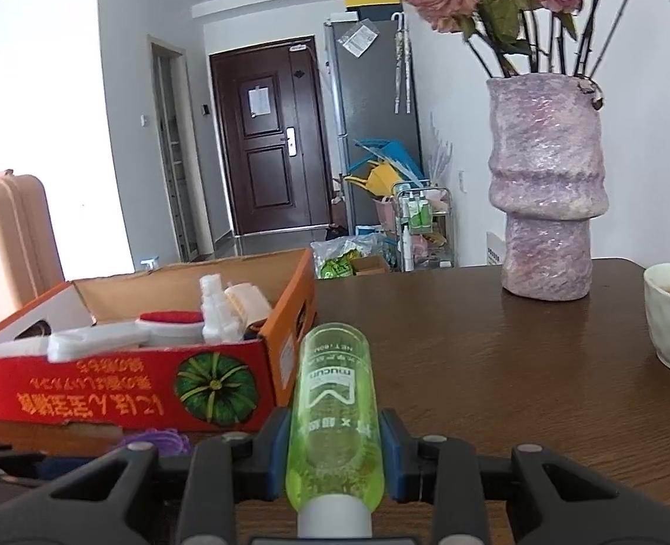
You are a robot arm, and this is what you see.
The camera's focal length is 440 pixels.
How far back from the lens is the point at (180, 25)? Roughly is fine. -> ~3.7 meters.
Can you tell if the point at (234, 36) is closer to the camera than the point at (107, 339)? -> No.
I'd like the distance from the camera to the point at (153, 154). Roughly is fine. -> ~3.2 meters.
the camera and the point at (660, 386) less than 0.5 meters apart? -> Yes.
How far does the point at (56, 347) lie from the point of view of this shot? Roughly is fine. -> ~0.2 meters.
